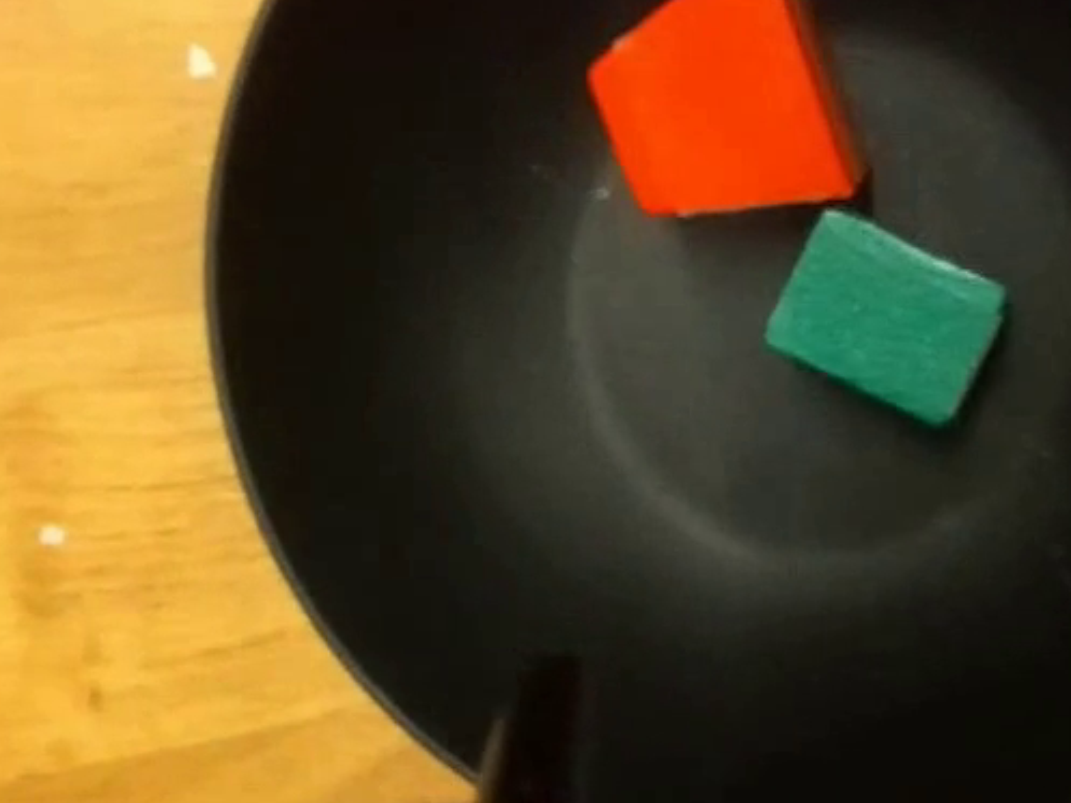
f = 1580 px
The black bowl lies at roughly twenty-seven centimetres from the camera.
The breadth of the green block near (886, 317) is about three centimetres.
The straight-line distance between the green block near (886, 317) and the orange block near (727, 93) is four centimetres.
